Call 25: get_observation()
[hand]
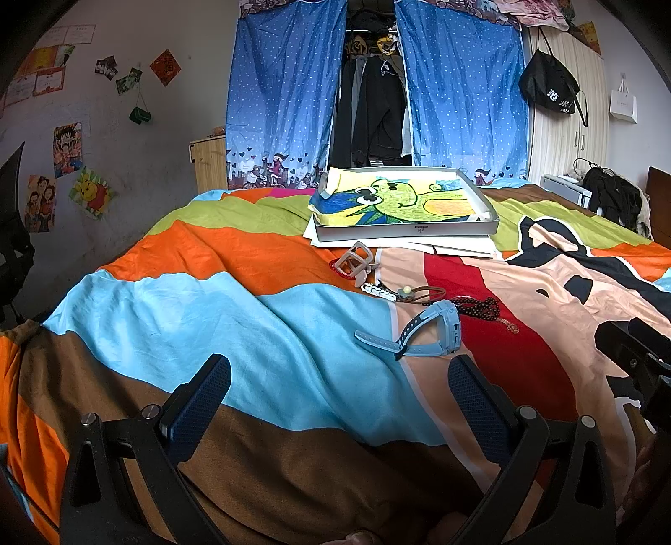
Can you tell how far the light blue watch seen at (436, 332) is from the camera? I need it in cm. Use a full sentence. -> The depth of the light blue watch seen at (436, 332) is 26.8 centimeters.
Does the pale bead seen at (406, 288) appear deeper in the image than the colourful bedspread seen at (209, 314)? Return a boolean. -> True
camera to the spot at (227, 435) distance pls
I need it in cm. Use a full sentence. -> The z-distance from the camera to the spot at (227, 435) is 15.7 centimeters.
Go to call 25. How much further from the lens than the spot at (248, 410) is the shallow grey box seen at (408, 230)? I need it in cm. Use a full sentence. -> The shallow grey box seen at (408, 230) sits deeper in the scene than the spot at (248, 410), by 23.8 centimeters.
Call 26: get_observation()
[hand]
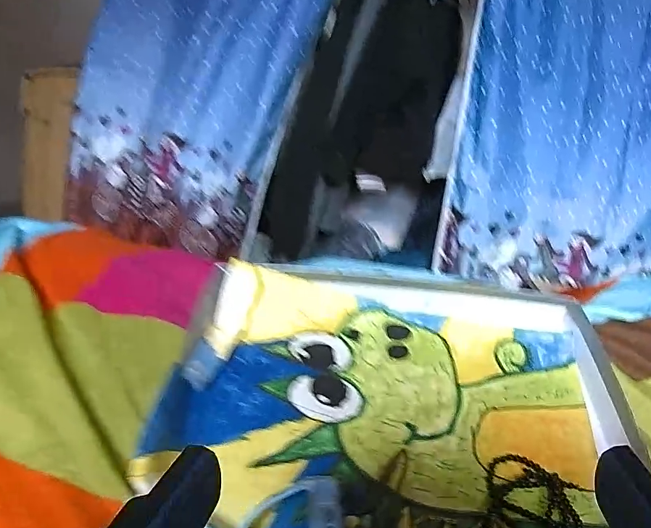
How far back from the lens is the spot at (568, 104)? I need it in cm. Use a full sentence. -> Along the camera's viewing axis, the spot at (568, 104) is 89.3 centimeters out.
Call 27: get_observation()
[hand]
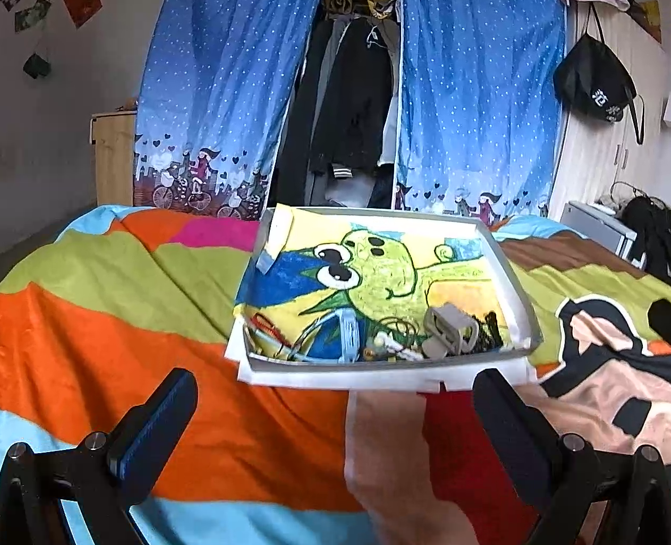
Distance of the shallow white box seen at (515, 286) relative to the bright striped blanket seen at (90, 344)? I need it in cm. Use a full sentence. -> Taking depth into account, the bright striped blanket seen at (90, 344) and the shallow white box seen at (515, 286) are 54.4 centimeters apart.
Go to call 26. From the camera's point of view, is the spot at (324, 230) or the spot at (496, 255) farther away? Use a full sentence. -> Between the spot at (496, 255) and the spot at (324, 230), the object deeper in the scene is the spot at (324, 230).
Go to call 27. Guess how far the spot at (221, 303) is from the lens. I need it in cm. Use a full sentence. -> The estimated depth of the spot at (221, 303) from the camera is 39.7 centimeters.
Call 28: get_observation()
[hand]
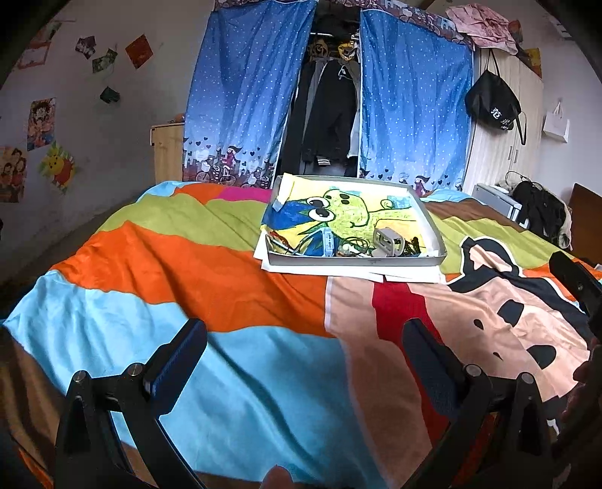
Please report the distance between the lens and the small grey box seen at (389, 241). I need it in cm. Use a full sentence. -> The camera depth at the small grey box seen at (389, 241) is 37.1 centimeters.
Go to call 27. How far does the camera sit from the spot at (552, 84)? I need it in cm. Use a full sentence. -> From the lens, the spot at (552, 84) is about 88.4 centimeters away.
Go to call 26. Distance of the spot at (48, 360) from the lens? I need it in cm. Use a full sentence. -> The camera sees the spot at (48, 360) at a depth of 34.1 centimeters.
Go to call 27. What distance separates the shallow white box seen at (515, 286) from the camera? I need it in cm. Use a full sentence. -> The distance from the camera to the shallow white box seen at (515, 286) is 40.5 centimeters.
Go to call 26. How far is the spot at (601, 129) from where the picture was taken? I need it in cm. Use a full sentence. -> The distance between the lens and the spot at (601, 129) is 88.4 centimeters.
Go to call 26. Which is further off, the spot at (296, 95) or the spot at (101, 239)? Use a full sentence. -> When the spot at (296, 95) and the spot at (101, 239) are compared by camera distance, the farther is the spot at (296, 95).
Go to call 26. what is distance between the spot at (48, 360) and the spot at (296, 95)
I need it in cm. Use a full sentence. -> The direct distance between the spot at (48, 360) and the spot at (296, 95) works out to 80.5 centimeters.
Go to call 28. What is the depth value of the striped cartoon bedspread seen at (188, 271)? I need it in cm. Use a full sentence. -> Looking through the camera, the striped cartoon bedspread seen at (188, 271) is about 35.9 centimeters away.
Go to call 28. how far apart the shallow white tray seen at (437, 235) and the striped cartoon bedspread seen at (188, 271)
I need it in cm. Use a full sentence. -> The Euclidean distance from the shallow white tray seen at (437, 235) to the striped cartoon bedspread seen at (188, 271) measures 48.9 centimeters.
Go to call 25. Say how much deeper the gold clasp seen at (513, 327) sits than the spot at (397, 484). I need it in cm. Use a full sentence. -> With the spot at (397, 484) set to zero depth, the gold clasp seen at (513, 327) sits at 14.8 centimeters.
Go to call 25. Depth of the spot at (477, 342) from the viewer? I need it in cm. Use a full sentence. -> Looking through the camera, the spot at (477, 342) is about 25.6 centimeters away.
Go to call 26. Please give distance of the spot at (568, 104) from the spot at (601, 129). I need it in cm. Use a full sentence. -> The Euclidean distance from the spot at (568, 104) to the spot at (601, 129) measures 10.1 centimeters.
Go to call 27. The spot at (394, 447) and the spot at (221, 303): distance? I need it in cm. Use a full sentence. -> The estimated distance from the spot at (221, 303) to the spot at (394, 447) is 26.6 centimeters.
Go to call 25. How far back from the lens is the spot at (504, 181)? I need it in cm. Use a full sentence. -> From the lens, the spot at (504, 181) is about 74.4 centimeters away.
